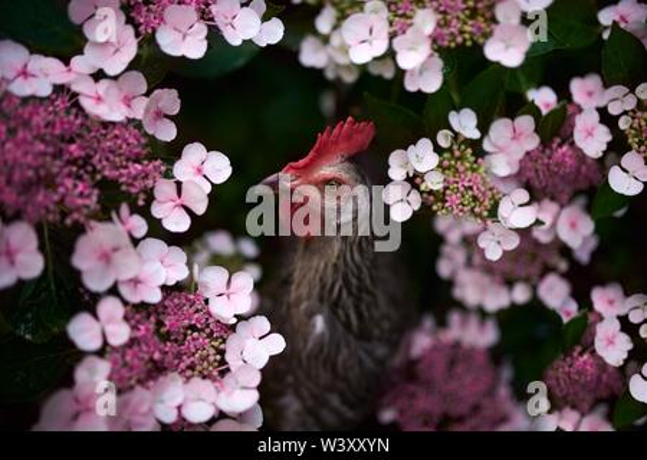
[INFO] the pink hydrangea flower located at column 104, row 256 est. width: 3.2 cm.
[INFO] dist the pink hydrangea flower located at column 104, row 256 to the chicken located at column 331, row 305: 19.6 cm.
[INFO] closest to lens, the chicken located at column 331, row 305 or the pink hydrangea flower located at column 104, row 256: The pink hydrangea flower.
